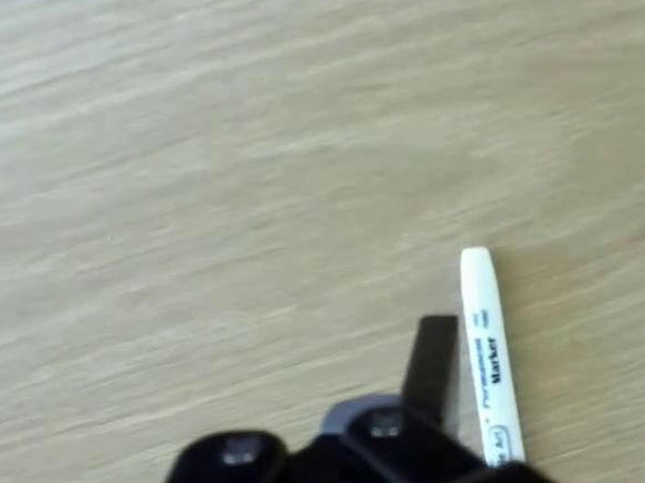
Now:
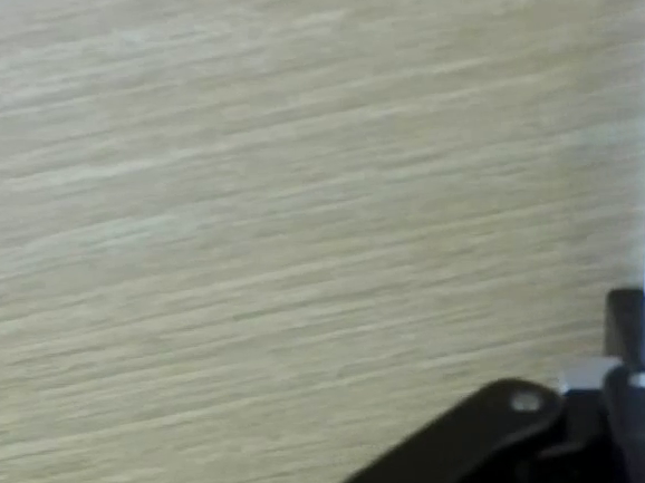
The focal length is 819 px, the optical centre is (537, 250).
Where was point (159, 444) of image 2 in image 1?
out of view
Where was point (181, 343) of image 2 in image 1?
out of view
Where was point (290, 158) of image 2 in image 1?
[269, 396]
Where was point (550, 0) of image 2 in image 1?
[419, 287]
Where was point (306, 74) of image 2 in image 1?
[275, 345]
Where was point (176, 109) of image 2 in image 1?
[197, 374]
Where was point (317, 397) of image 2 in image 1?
out of view
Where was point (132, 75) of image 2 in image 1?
[168, 356]
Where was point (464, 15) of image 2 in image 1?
[368, 300]
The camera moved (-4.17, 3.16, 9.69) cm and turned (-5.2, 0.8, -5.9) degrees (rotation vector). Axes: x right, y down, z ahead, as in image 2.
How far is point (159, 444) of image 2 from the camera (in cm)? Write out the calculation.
Match in image 1: out of view, so can't triangulate
Depth ~ 17.6 cm
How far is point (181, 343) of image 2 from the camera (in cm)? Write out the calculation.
Match in image 1: out of view, so can't triangulate
Depth ~ 17.1 cm
